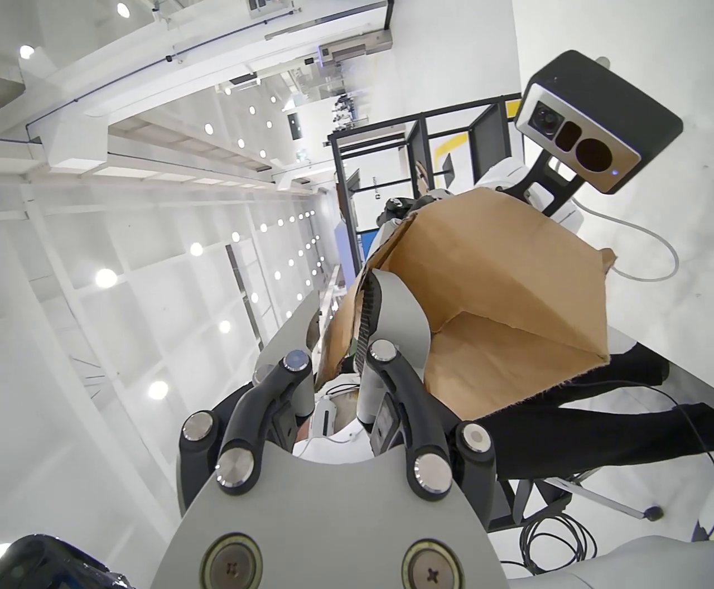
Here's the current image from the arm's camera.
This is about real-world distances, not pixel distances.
Measure how far the spot at x=607, y=322 and the spot at x=189, y=14 are from each other.
about 444 cm

What's the camera's distance to the spot at x=611, y=294?
about 35 cm

If I drew a straight line from the spot at x=611, y=294 to the spot at x=438, y=302, how long would it be?
about 39 cm

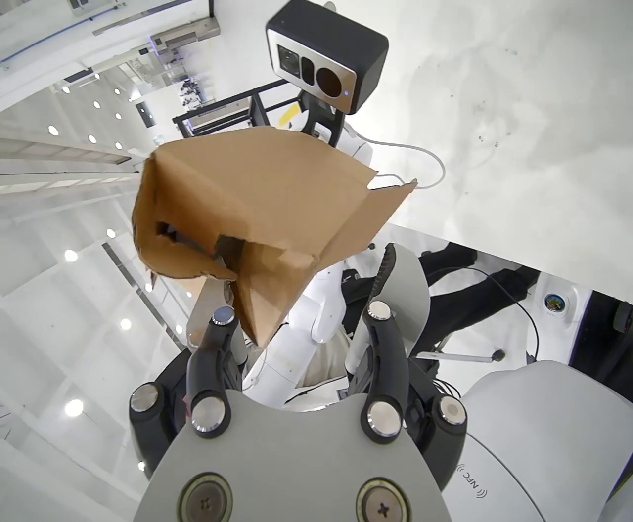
Measure how far the carton @ x=247, y=208 and the spot at x=383, y=318 are from each other.
about 7 cm

What's the camera's distance to the carton @ x=247, y=208?
about 10 cm

If I drew a straight line from the spot at x=233, y=453 to the spot at x=477, y=316, how long would it be?
about 110 cm

